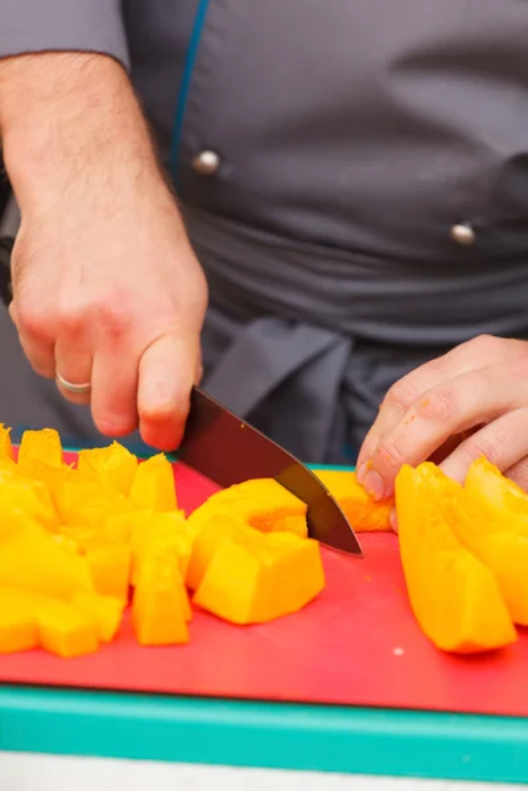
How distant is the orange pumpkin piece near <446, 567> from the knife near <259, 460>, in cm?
About 16 centimetres

